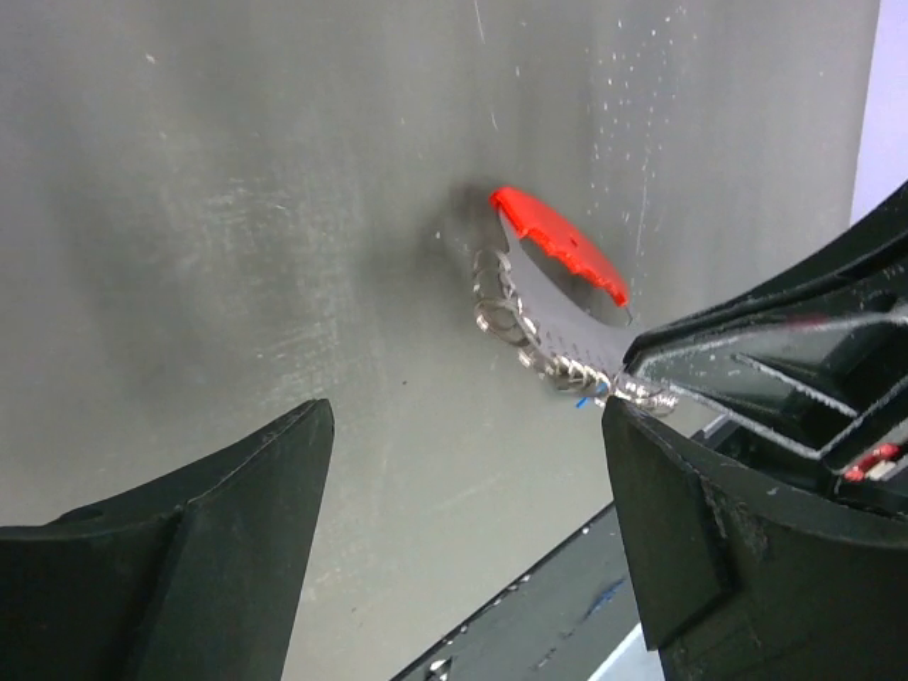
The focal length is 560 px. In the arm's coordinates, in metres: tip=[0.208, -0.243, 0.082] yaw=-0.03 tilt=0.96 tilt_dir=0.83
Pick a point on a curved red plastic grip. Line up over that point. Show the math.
Curved red plastic grip: at (534, 220)
Where the gripper would land: (335, 367)
Gap right in the picture ≈ 0.078 m
Gap up in the picture ≈ 0.051 m
Picture right, in the arm's axes = (cos(yaw), sin(yaw)) = (cos(-0.03), sin(-0.03)) = (1.000, -0.030)
Picture up, in the arm's axes = (-sin(yaw), cos(yaw)) = (0.030, 1.000)
Move = gap right × picture right + gap up × picture up = 0.078 × (1.000, -0.030) + 0.051 × (0.030, 1.000) = (0.080, 0.049) m
New position = tip + move = (0.208, -0.243) + (0.080, 0.049) = (0.288, -0.194) m
Distance to move = √(0.080² + 0.049²) = 0.094 m
Lined up before moving (within 0.02 m)? 0.094 ≥ 0.02, so no
